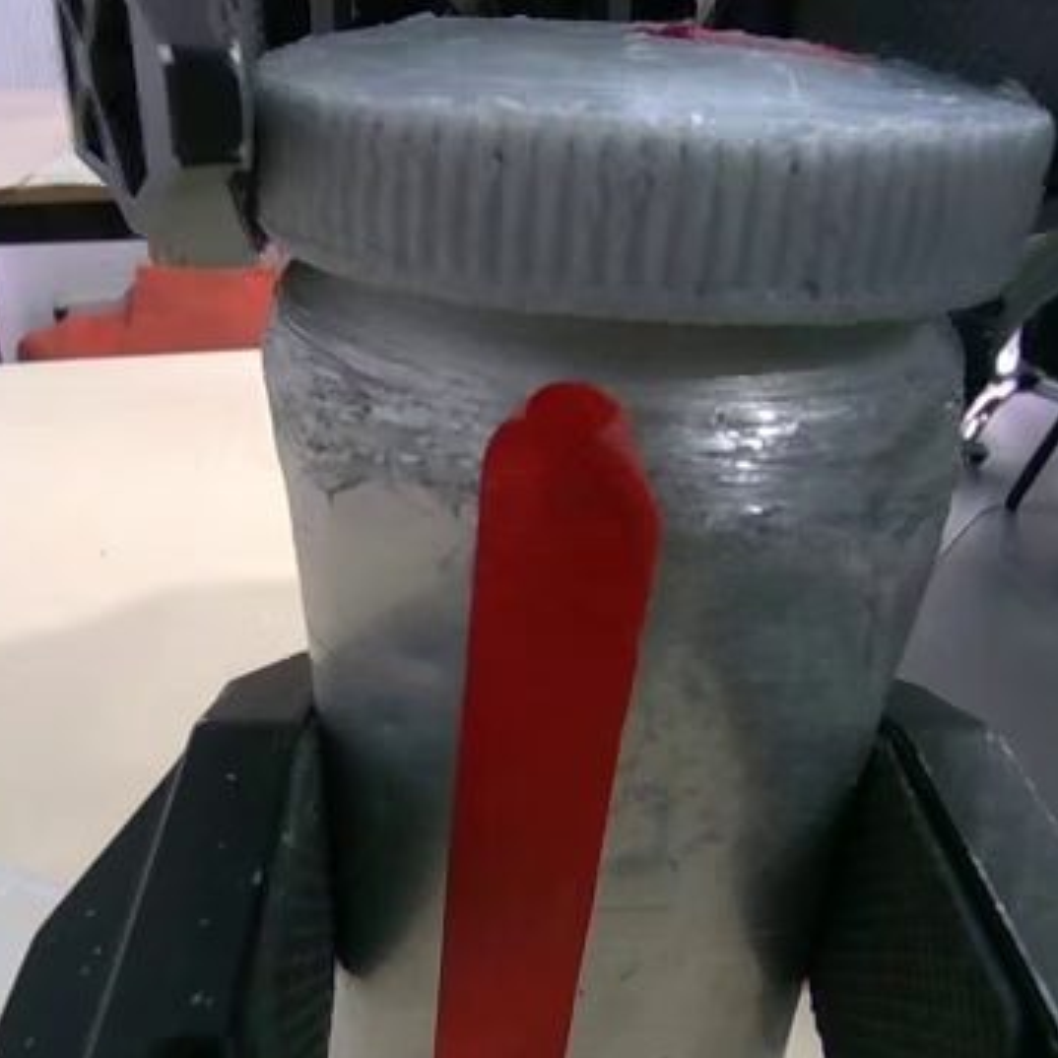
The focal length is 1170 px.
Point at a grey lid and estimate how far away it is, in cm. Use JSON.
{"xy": [527, 166], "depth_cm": 5.7}
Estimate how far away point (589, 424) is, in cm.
6.1
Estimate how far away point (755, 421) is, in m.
0.062
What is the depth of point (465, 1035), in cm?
8.0
